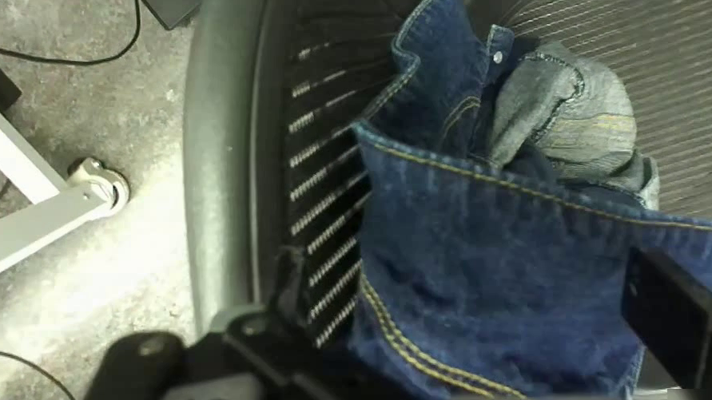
Question: I need to know: is the point at (168, 348) nearer the camera than the point at (343, 306) is?
(A) Yes
(B) No
Answer: A

Question: Quick one: depth of the point at (605, 256)?
(A) 1484 mm
(B) 153 mm
(C) 696 mm
(D) 326 mm
Answer: B

Question: Check whether the distance from the camera to the point at (423, 130) exceeds 400 mm.
(A) Yes
(B) No
Answer: B

Question: distance from camera to the blue denim garment at (501, 285)?
(A) 17 mm
(B) 35 mm
(C) 74 mm
(D) 156 mm
Answer: D

